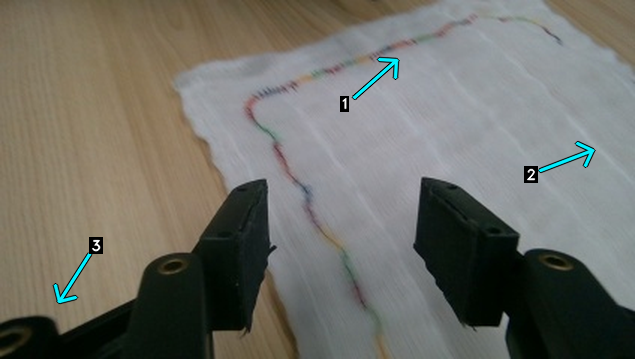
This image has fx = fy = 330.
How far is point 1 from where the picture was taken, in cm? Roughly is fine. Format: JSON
{"value_cm": 21}
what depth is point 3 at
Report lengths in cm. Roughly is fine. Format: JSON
{"value_cm": 12}
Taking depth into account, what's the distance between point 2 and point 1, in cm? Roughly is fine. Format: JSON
{"value_cm": 13}
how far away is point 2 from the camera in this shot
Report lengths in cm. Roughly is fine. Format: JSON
{"value_cm": 19}
